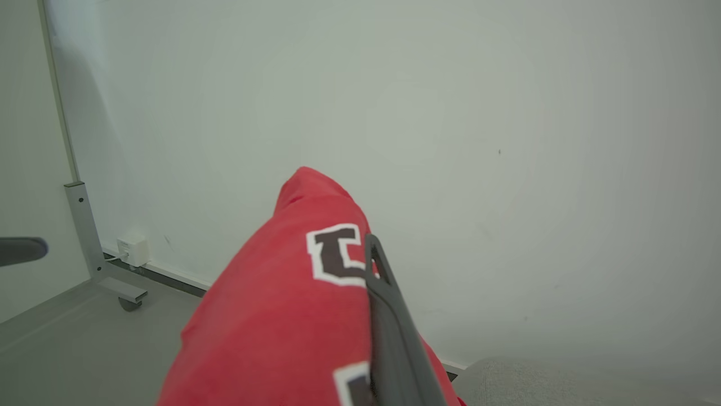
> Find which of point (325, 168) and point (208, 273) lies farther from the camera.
point (208, 273)
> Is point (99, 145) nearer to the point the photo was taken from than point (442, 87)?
no
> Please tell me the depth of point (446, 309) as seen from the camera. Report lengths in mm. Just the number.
642
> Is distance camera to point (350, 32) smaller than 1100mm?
yes
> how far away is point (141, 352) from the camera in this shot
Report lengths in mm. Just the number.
697
